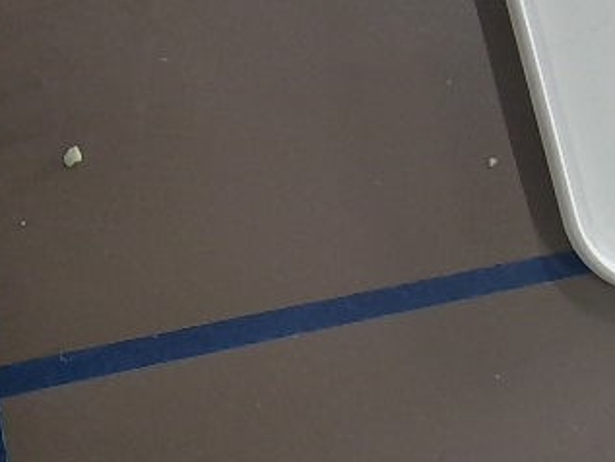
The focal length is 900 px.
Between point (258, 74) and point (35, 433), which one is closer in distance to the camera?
point (35, 433)

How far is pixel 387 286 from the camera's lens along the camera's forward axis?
1.026ft

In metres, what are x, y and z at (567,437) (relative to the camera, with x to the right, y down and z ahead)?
(0.093, 0.074, 0.316)

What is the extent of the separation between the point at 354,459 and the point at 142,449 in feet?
0.23

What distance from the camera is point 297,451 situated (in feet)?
0.98

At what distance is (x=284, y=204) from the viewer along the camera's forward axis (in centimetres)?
31.0

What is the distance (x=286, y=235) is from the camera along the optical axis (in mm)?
309

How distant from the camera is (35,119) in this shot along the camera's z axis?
0.982 feet

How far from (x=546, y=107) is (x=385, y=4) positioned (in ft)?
0.23

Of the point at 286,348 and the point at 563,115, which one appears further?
the point at 563,115

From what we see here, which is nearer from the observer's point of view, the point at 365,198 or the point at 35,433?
the point at 35,433

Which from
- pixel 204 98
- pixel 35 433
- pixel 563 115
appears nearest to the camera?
pixel 35 433

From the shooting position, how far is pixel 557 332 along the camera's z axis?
0.32 meters

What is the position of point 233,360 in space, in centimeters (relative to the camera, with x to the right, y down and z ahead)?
(-2.4, 4.3, 29.8)

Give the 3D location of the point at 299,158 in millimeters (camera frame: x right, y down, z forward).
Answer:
(-3, -25, 314)

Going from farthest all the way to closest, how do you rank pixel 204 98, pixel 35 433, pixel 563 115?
1. pixel 563 115
2. pixel 204 98
3. pixel 35 433

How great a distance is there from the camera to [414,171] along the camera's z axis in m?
0.32

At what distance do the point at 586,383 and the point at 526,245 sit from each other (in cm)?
5.5

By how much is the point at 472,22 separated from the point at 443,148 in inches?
1.97

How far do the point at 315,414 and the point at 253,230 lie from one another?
6.6 cm

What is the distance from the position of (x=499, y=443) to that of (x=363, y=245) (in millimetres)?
84

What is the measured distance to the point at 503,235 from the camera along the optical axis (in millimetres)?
324

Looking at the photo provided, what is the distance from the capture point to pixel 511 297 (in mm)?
321
